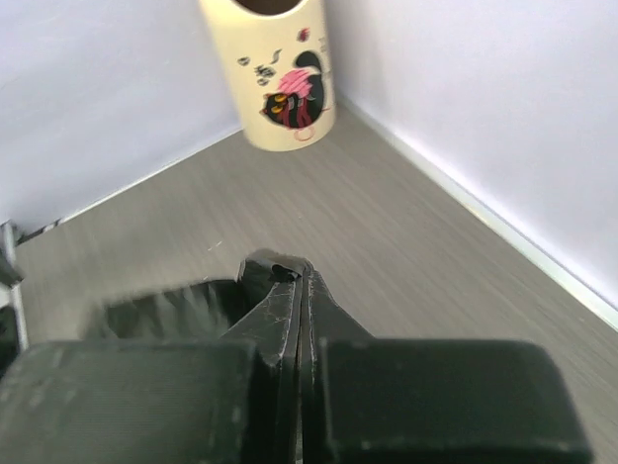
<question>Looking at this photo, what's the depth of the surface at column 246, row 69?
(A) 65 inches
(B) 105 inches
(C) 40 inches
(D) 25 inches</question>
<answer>D</answer>
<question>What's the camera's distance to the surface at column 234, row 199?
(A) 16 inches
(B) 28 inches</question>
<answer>B</answer>
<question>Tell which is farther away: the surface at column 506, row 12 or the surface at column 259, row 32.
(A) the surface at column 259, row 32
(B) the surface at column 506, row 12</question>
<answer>A</answer>
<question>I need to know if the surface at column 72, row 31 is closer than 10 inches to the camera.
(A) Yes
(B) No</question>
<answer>B</answer>
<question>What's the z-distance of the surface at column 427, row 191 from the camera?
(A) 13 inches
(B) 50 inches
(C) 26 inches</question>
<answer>C</answer>
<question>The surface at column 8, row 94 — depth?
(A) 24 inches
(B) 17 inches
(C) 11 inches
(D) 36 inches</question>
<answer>A</answer>
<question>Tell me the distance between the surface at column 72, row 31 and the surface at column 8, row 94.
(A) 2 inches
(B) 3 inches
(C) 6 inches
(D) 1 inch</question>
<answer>C</answer>
